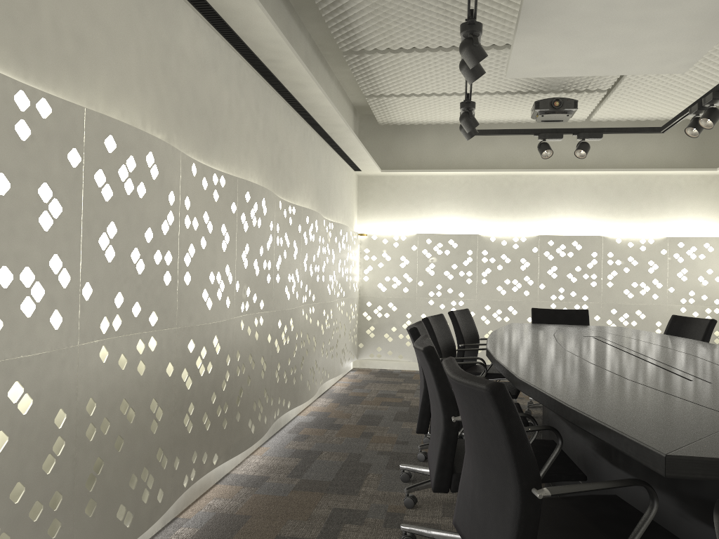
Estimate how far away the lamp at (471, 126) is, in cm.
413.3
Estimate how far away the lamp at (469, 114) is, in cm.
391.3
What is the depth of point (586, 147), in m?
4.574
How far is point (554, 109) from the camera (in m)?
4.909
